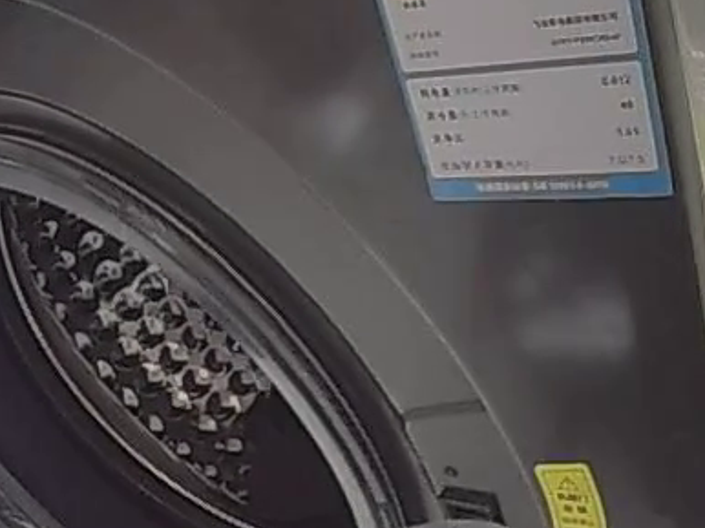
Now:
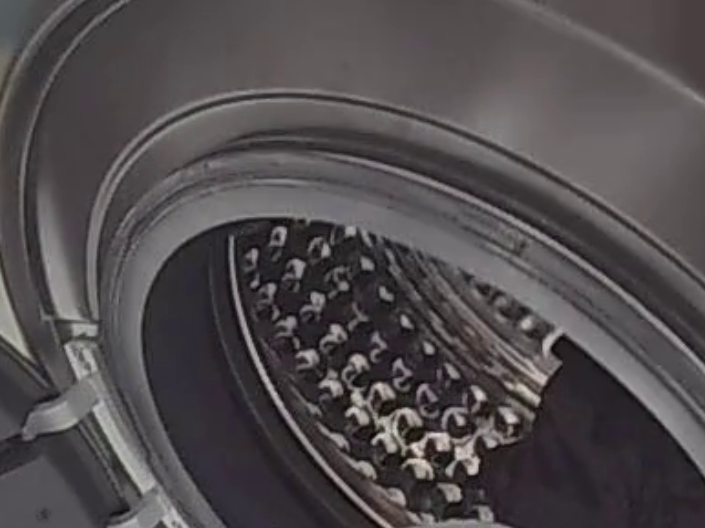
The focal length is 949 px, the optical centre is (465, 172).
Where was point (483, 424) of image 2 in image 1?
[221, 363]
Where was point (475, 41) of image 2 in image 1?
[72, 52]
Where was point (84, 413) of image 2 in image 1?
out of view
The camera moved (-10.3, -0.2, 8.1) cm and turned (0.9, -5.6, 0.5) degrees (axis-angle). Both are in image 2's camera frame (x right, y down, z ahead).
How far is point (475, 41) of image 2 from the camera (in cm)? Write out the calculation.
Same point in image 1: (72, 52)
Lens distortion: too large to triangulate
Depth by eye ≈ 23.2 cm
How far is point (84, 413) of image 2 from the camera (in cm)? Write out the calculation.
Same point in image 1: out of view, so can't triangulate
Depth by eye ≈ 44.9 cm
